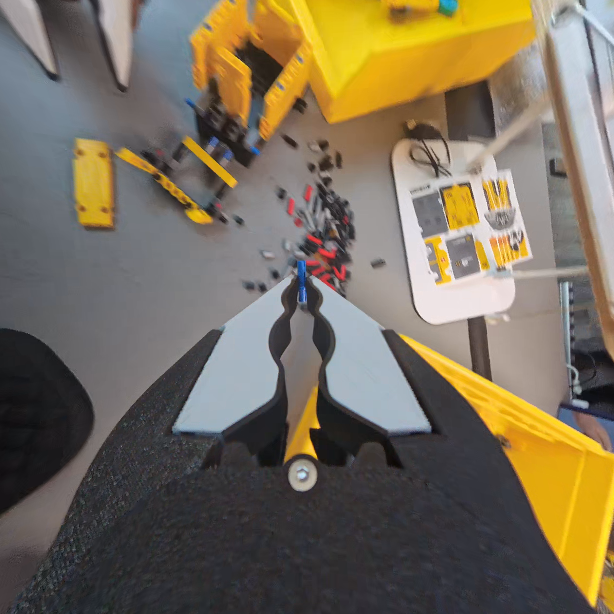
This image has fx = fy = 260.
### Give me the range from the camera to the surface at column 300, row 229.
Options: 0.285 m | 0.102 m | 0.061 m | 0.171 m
0.285 m

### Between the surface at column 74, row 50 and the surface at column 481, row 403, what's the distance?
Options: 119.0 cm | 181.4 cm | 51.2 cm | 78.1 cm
51.2 cm

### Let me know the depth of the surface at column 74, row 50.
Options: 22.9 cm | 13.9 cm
22.9 cm

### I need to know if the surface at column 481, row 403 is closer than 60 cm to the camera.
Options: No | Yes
Yes

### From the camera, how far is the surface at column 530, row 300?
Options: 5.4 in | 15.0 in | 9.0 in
15.0 in

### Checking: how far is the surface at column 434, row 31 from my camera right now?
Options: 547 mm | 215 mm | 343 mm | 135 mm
343 mm

